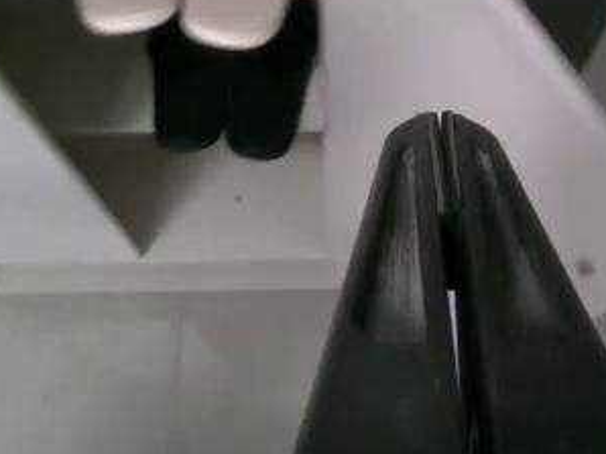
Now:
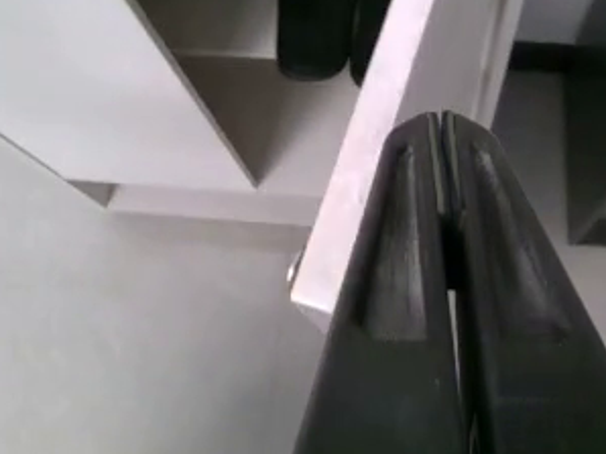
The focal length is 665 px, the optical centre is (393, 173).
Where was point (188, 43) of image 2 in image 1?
[63, 123]
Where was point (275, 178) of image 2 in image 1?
[159, 247]
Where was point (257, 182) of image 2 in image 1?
[141, 252]
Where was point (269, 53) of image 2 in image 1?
[147, 128]
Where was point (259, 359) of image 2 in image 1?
[153, 430]
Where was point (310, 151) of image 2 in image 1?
[194, 218]
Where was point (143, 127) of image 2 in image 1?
[21, 206]
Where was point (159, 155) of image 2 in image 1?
[39, 233]
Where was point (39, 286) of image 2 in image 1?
out of view
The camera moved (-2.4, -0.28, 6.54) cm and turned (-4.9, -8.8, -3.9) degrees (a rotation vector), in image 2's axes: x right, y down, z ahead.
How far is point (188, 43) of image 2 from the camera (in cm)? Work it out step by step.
Same point in image 1: (63, 123)
Lens distortion: small
With the camera's turn undone = (63, 123) rotated by (4.9, 8.8, 3.9) degrees = (185, 52)
Shift in y = 52 - 43 = 9 px, too small to triangulate
Depth by eye ≈ 74.2 cm
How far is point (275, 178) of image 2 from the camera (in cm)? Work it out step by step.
Same point in image 1: (159, 247)
Lens distortion: small
With the camera's turn undone = (159, 247) rotated by (4.9, 8.8, 3.9) degrees = (267, 176)
Shift in x = 267 - 275 = -8 px, too small to triangulate
Depth by eye ≈ 96.4 cm
